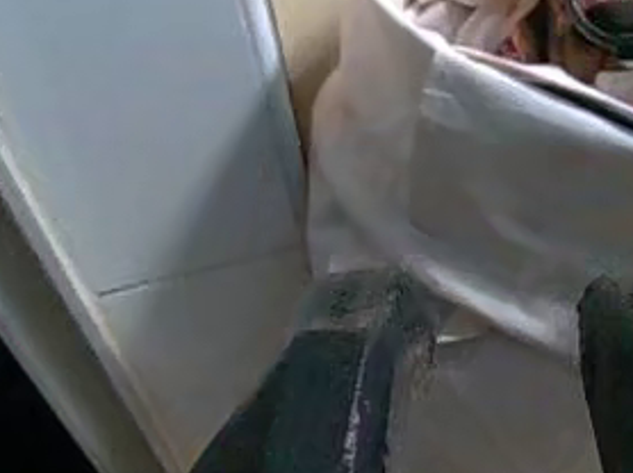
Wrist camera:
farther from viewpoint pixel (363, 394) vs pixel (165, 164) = pixel (165, 164)
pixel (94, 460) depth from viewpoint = 64 cm
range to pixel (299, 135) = 48 cm
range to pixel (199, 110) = 44 cm
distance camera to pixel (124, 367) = 57 cm
